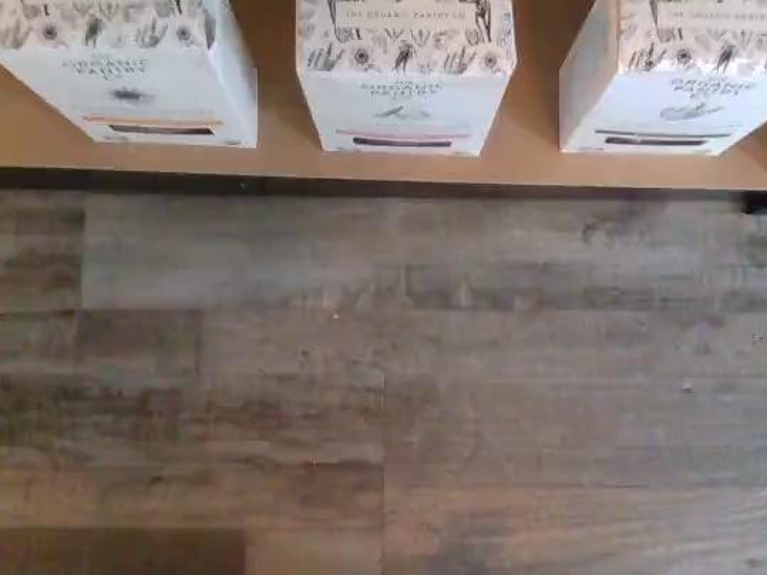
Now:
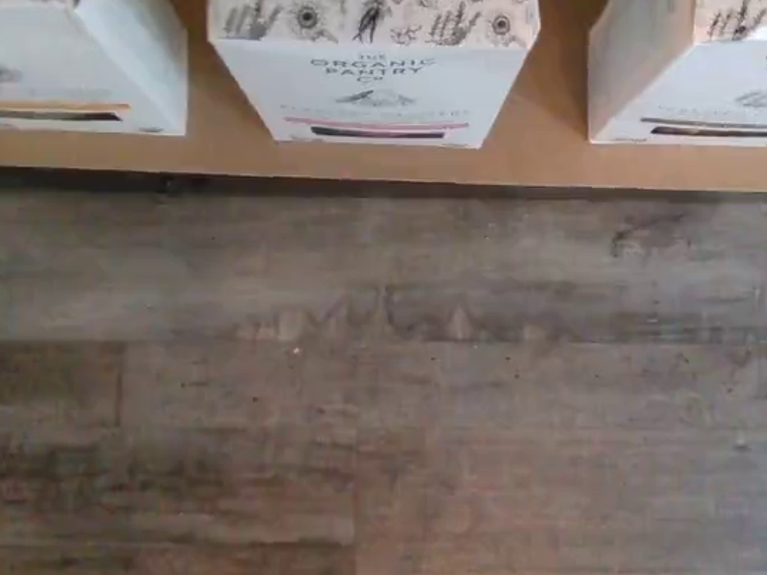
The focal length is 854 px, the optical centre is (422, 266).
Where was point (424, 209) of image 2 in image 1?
[435, 206]
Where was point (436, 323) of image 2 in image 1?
[445, 295]
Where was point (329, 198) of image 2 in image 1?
[361, 198]
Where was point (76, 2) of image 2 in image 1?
[209, 46]
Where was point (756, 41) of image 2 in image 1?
[661, 71]
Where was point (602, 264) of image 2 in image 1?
[575, 249]
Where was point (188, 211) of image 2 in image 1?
[252, 208]
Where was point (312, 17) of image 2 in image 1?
[364, 56]
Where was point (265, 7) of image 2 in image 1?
[333, 50]
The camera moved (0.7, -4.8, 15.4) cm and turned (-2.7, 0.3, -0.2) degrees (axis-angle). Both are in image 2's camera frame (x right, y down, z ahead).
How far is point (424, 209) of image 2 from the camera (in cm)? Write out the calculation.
Same point in image 1: (435, 206)
Lens distortion: small
Corrected for the turn = (435, 206) rotated by (2.7, -0.3, 0.2) degrees = (431, 165)
Shift in y = 165 - 209 = -44 px
Pixels from centre = 165 - 266 = -101 px
Depth = (focal length * move down - pixels from centre * move ahead) / shift = (854 * (-4.8) - (-101) * 15.4) / (-44) = (-4099.2 - (-1555.4)) / (-44) = -2543.8 / (-44) = 57.8 cm
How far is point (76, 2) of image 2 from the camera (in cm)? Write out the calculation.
Same point in image 1: (209, 46)
Lens distortion: small
Corrected for the turn = (209, 46) rotated by (2.7, -0.3, 0.2) degrees = (202, 1)
Shift in x = 202 - 76 = 126 px
Pixels from centre = 202 - 422 = -220 px
Depth = (focal length * move right - pixels from centre * move ahead) / shift = (854 * 0.7 - (-220) * 15.4) / 126 = (597.8 - (-3388)) / 126 = 3985.8 / 126 = 31.6 cm
